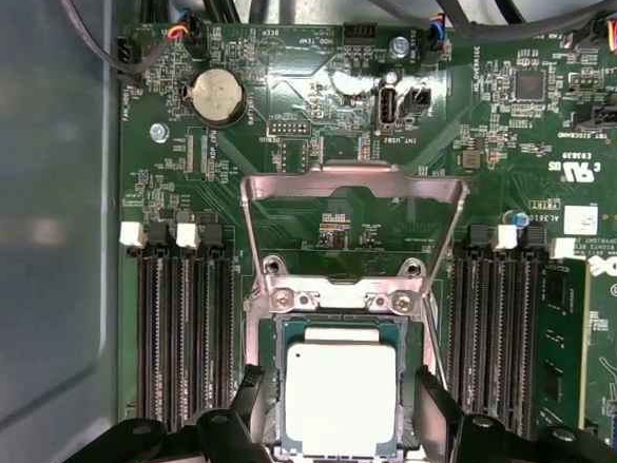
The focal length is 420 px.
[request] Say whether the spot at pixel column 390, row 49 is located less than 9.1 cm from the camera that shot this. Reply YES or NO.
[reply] NO
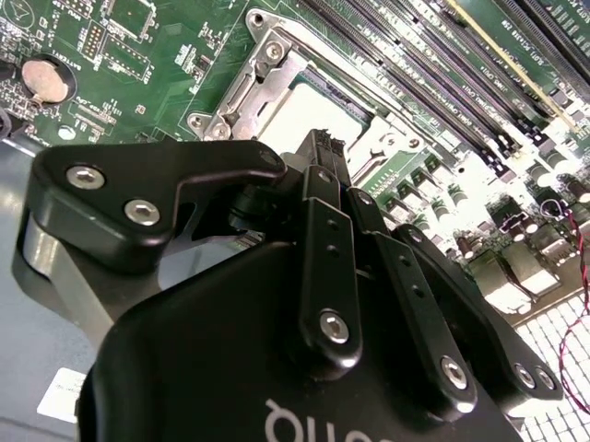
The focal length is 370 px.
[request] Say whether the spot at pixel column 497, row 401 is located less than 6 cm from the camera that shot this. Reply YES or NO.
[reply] NO
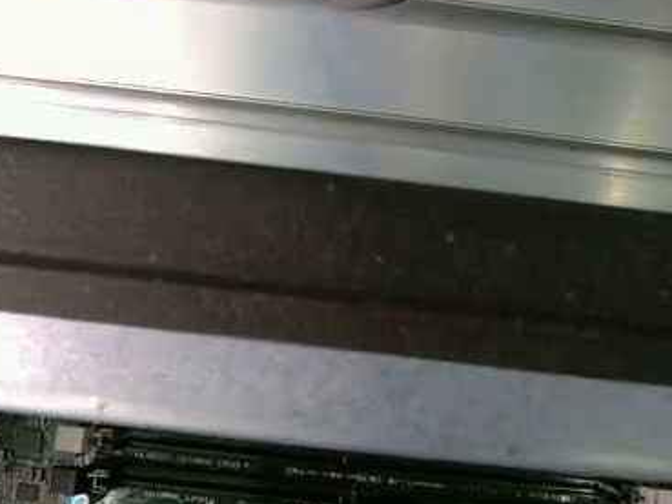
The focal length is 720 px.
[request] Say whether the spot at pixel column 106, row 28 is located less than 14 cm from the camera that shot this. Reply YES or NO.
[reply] NO
